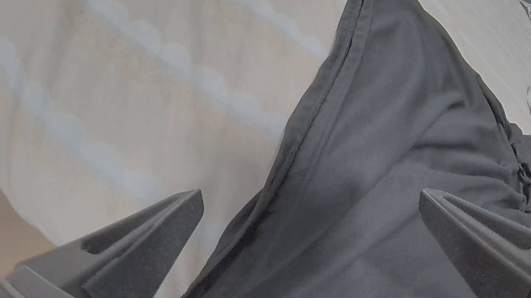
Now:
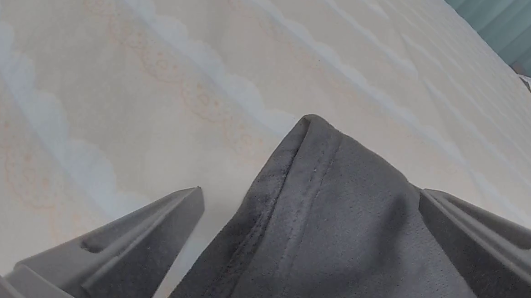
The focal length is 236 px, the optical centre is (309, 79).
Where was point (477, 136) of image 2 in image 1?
[461, 12]
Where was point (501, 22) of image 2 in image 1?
out of view
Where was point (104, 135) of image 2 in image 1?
out of view
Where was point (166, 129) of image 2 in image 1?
out of view
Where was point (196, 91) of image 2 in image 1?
out of view
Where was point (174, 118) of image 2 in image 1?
out of view
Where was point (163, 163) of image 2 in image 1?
out of view
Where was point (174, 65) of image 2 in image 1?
out of view
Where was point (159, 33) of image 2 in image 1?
out of view
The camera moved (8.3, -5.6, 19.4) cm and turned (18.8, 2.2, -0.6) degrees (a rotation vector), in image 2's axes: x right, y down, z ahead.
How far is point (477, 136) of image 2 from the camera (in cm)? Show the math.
Match in image 1: (461, 12)
Lens distortion: too large to triangulate
Depth ≈ 24.1 cm
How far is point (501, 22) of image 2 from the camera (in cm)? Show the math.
Match in image 1: out of view, so can't triangulate
Depth ≈ 115.6 cm
